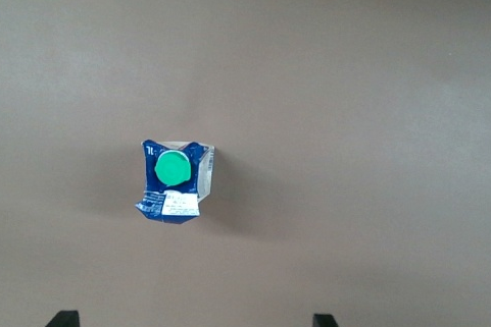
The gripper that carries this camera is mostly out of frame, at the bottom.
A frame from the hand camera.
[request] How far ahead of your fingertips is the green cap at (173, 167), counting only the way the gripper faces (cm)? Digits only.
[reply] 22.0
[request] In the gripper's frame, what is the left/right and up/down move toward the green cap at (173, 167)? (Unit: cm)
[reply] 3.8 left and 4.6 up
